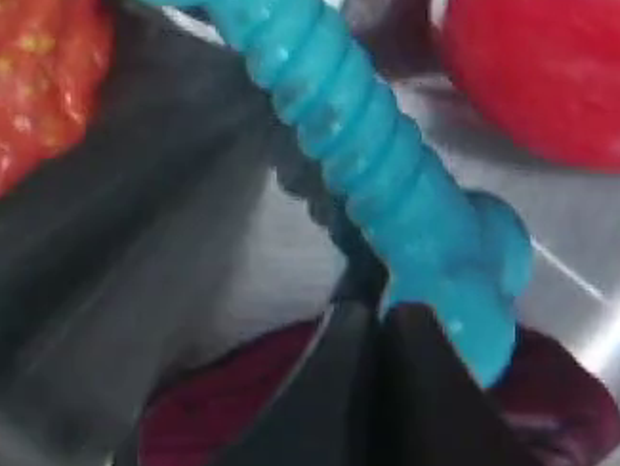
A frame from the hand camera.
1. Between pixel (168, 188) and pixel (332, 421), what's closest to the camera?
Pixel (332, 421) is closest.
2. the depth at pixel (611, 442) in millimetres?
246 mm, roughly.
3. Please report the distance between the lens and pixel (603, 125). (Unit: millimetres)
Approximately 185 mm.
